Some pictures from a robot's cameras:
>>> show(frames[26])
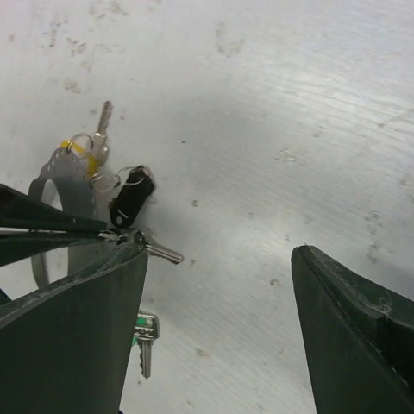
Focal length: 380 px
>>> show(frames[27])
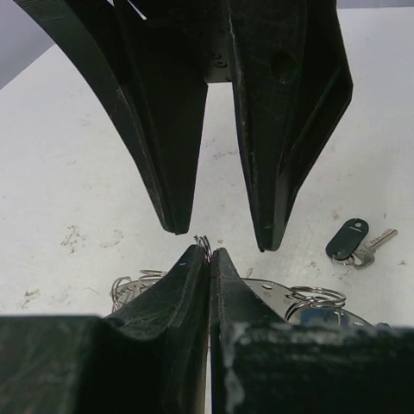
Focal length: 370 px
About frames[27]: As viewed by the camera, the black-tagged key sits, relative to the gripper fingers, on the right.
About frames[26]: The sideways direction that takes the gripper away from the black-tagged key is right.
